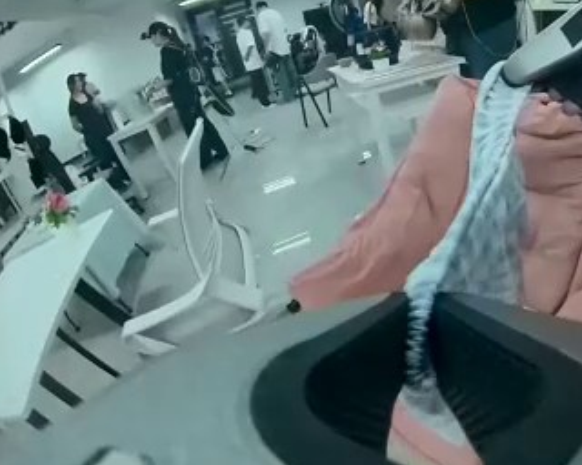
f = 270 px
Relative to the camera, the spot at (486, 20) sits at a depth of 0.81 meters.
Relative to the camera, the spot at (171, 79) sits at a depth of 2.62 meters.
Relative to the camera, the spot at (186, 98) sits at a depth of 2.78 meters.
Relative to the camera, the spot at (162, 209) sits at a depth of 2.80 meters.
